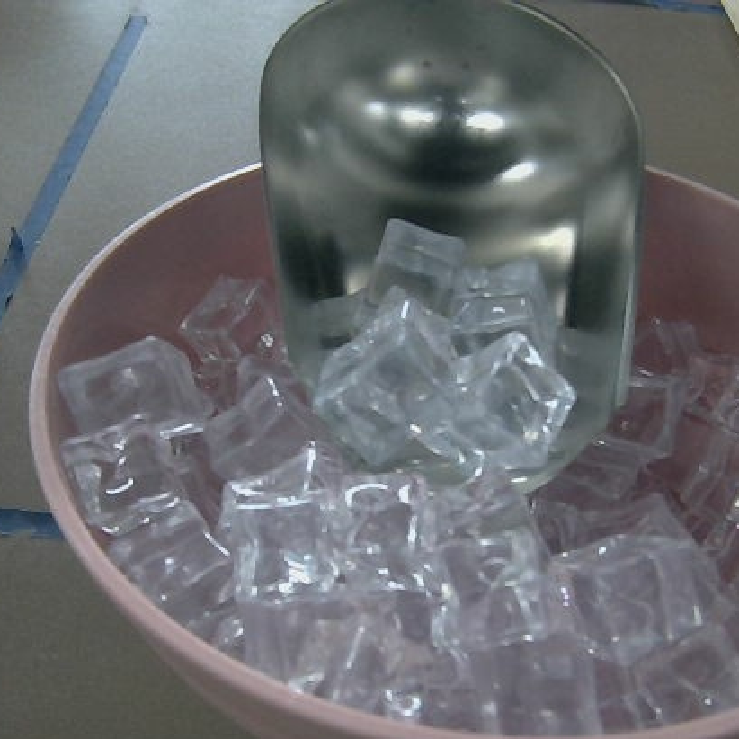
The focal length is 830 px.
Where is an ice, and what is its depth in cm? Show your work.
Pixel: (142, 382)
Endpoints: (117, 349), (143, 420)
Span in pixels = sqrt((143 - 117)^2 + (420 - 349)^2) = 76 px
Actual span: about 1.8 cm
Depth = focal length * actual span / span in pixels = 830 * 1.8 / 76 = 19.7 cm
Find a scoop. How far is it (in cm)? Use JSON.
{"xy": [466, 117], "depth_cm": 22.9}
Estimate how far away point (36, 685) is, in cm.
24.0
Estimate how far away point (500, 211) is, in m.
0.23
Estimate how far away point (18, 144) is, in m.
0.39
